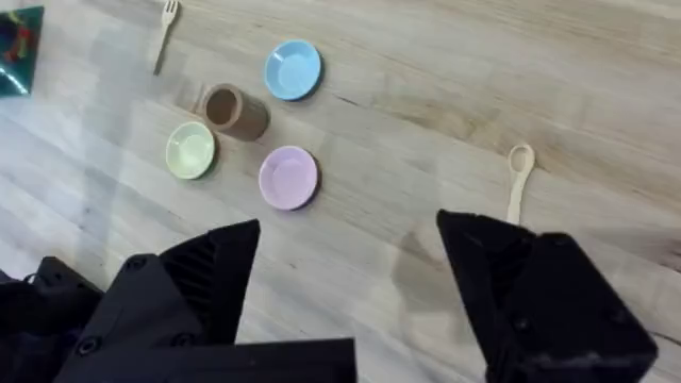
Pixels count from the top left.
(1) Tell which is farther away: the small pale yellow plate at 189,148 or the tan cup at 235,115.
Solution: the small pale yellow plate
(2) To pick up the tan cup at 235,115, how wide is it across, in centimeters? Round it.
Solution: roughly 5 cm
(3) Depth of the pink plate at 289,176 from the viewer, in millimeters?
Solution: roughly 480 mm
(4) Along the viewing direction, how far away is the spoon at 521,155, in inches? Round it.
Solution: roughly 16 in
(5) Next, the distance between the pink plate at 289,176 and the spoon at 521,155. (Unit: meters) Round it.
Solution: roughly 0.26 m
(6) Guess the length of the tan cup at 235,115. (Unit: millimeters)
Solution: roughly 79 mm
